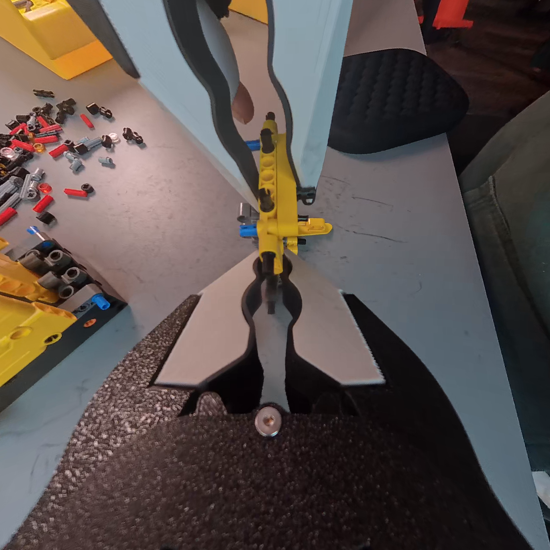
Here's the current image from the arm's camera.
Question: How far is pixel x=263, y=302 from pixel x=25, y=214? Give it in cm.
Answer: Approx. 19.6 centimetres

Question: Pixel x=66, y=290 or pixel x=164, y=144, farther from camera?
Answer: Pixel x=164, y=144

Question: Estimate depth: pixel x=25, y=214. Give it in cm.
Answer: Approx. 17.8 centimetres

